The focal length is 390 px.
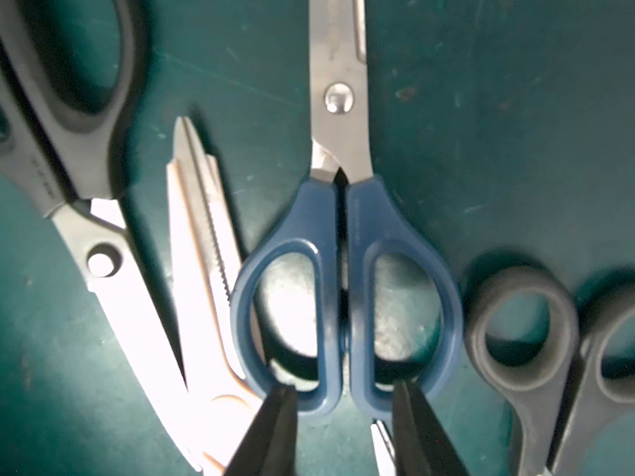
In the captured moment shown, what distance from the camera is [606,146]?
0.106 metres

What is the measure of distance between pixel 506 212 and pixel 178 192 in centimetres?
9.5

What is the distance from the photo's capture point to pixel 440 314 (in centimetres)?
12.6

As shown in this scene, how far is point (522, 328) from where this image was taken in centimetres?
12.5

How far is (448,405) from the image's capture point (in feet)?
0.453

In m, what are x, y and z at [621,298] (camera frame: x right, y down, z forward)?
(0.088, 0.016, 0.113)

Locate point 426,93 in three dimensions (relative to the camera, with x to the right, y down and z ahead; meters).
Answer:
(0.030, -0.038, 0.104)

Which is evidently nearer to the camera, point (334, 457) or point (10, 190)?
point (10, 190)

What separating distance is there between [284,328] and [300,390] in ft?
0.070

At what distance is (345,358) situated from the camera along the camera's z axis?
0.127 m

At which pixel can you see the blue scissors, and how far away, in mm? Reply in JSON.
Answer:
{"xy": [361, 282], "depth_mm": 113}

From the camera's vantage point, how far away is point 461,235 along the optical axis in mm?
117

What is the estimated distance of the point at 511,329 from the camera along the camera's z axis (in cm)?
12.6

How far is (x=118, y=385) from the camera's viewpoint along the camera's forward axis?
0.470 ft

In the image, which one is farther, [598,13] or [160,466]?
[160,466]

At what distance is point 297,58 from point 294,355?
86 mm

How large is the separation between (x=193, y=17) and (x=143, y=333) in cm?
9.1

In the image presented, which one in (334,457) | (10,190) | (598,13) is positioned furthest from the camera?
(334,457)
